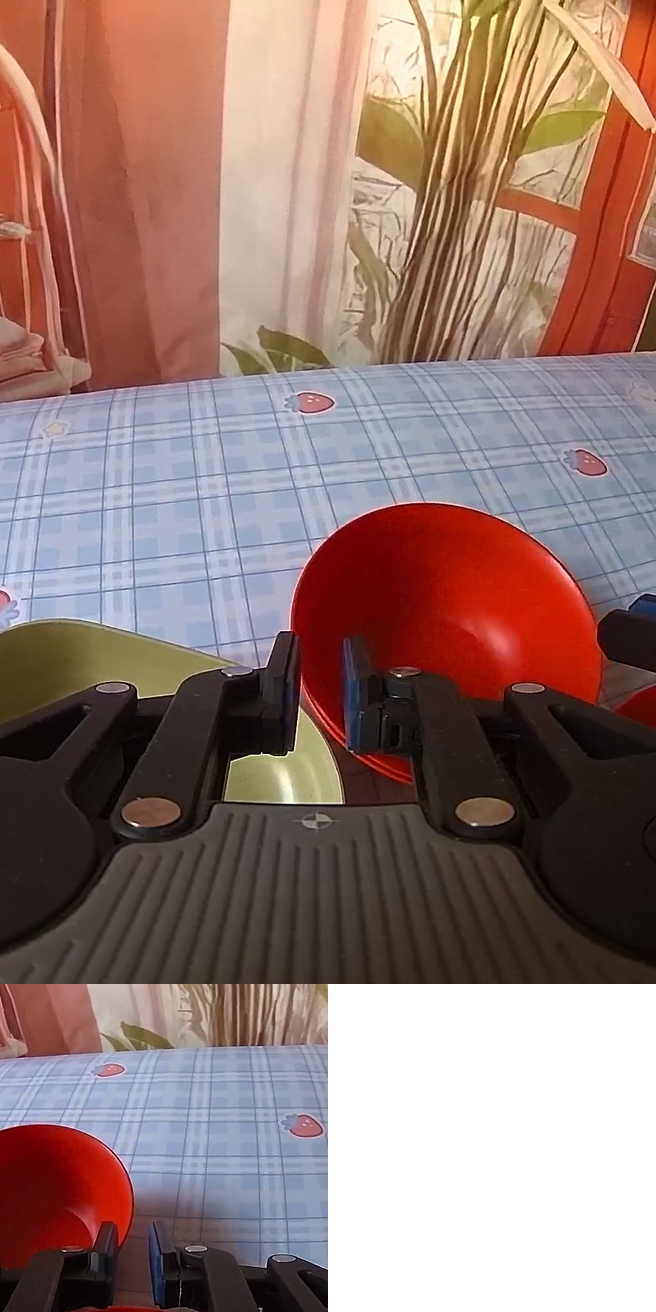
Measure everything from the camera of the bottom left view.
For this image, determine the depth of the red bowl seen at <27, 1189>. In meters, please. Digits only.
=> 0.192
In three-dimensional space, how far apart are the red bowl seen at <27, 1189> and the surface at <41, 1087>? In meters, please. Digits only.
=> 0.207
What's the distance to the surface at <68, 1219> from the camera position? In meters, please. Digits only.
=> 0.193
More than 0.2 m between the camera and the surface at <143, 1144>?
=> Yep.
